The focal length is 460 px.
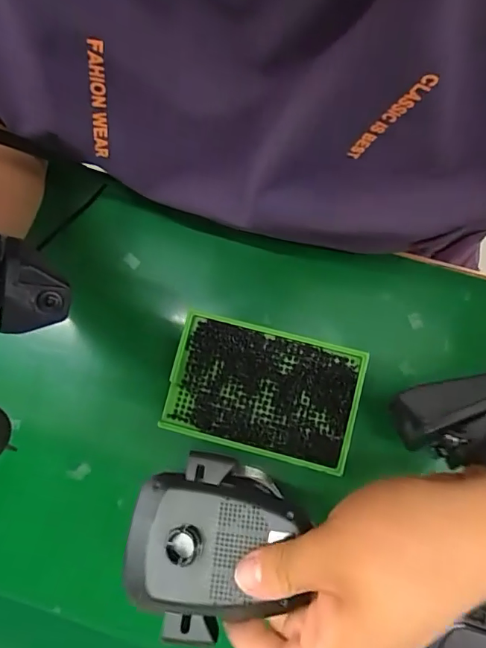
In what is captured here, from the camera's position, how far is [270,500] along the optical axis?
0.256 meters

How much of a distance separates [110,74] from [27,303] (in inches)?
5.09

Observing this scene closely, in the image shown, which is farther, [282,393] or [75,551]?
[75,551]

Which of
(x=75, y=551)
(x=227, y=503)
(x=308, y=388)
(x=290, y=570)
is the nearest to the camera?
(x=290, y=570)

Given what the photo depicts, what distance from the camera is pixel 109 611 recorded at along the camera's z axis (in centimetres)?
39.7

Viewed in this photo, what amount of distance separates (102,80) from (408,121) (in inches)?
6.17

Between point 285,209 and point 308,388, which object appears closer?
point 285,209

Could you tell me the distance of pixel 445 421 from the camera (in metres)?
0.229

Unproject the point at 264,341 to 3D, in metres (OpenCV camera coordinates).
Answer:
(0.016, 0.013, 0.345)

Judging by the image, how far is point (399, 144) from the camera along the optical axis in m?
0.234

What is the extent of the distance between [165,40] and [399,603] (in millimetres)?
275

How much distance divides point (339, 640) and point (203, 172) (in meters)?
0.256

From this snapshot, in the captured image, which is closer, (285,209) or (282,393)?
(285,209)

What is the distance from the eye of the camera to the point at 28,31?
21.5 centimetres

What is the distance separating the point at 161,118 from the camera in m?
0.258

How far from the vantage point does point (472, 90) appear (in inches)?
7.74

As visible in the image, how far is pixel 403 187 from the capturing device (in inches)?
10.19

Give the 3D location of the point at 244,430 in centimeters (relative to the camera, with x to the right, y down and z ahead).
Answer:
(0.1, 7.9, 33.8)

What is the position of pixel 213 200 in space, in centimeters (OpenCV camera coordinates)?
(-2.0, -8.2, 30.3)

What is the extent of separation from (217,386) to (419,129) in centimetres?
21.5

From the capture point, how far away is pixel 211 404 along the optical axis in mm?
343

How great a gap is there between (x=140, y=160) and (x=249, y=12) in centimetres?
10.4

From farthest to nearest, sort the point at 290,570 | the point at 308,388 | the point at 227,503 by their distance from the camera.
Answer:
1. the point at 308,388
2. the point at 227,503
3. the point at 290,570
